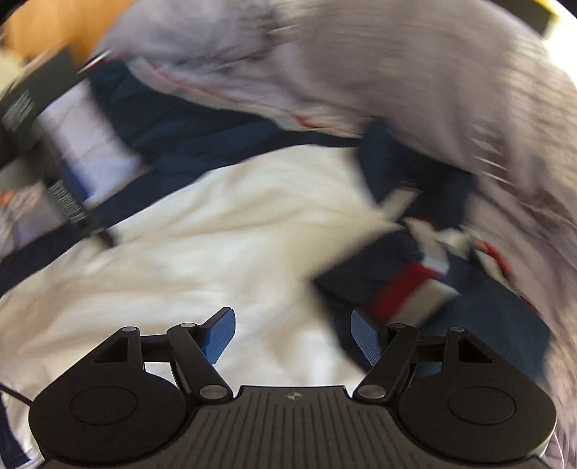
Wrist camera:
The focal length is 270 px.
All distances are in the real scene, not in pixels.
Between point (337, 21) and point (399, 83), what's the distance? No need to be exact.

0.15 meters

How far off is point (337, 21) from whoever took this picture? No need to be exact.

0.31 meters

Compute the depth of point (150, 316) in camera coordinates. No need to be exact.

0.20 meters

Along the viewing direction, how far away is point (113, 145)? No need to be exact.

0.32 meters

Which one's nearer, point (215, 29) or point (227, 454)?

point (227, 454)

